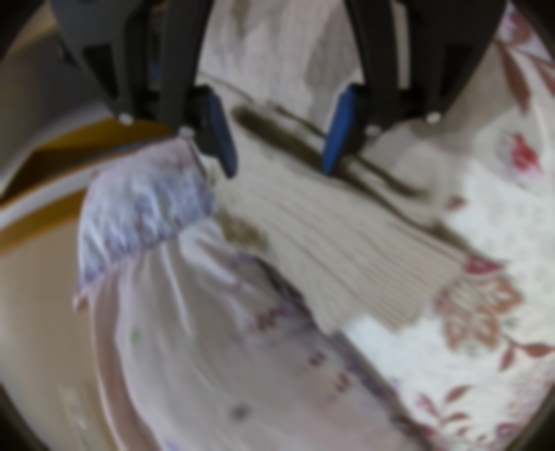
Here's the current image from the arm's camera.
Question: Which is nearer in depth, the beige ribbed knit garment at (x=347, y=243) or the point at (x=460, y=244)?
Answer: point at (x=460, y=244)

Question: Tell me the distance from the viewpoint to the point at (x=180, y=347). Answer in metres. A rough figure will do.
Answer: 0.18

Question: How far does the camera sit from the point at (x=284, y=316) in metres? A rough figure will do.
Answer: 0.22

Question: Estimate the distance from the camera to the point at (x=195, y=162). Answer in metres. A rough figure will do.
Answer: 0.51

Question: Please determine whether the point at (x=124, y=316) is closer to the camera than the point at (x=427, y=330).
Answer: No.

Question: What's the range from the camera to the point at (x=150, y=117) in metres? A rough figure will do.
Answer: 0.07

